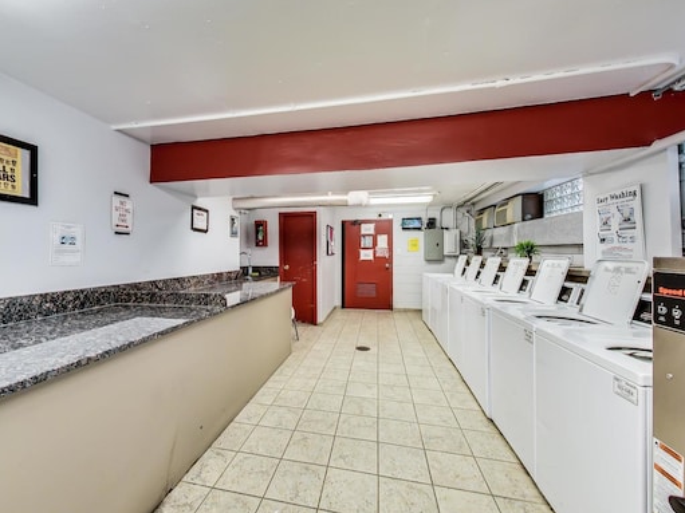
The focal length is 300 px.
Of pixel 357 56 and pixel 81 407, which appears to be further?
pixel 357 56

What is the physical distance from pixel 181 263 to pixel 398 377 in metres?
2.44

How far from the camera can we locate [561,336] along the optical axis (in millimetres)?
1494

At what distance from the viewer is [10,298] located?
136cm

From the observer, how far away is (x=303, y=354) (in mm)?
3788

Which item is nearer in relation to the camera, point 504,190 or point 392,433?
point 392,433

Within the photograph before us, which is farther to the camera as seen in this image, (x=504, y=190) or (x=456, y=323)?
(x=504, y=190)

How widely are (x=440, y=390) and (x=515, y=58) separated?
8.39 ft

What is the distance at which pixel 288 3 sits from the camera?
1.06m

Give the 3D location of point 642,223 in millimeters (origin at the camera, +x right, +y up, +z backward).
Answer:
(1796, 207, -2072)

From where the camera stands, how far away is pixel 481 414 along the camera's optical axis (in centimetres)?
247

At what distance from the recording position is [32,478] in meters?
0.88

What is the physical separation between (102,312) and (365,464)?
183 cm

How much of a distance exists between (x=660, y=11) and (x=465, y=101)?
2.55 feet

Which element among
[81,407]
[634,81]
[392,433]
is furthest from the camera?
[392,433]

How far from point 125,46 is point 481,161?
2055 mm

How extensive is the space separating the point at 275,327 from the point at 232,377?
1.01 metres

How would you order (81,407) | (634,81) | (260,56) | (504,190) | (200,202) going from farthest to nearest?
(504,190) > (200,202) > (634,81) > (260,56) > (81,407)

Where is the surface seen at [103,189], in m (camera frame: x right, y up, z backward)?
(-1.66, 0.46, -1.92)

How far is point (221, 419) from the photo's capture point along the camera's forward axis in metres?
2.04

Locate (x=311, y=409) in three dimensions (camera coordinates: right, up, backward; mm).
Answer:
(-273, -1217, -2431)

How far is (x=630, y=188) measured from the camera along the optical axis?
2.16 m

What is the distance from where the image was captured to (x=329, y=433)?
2.12m
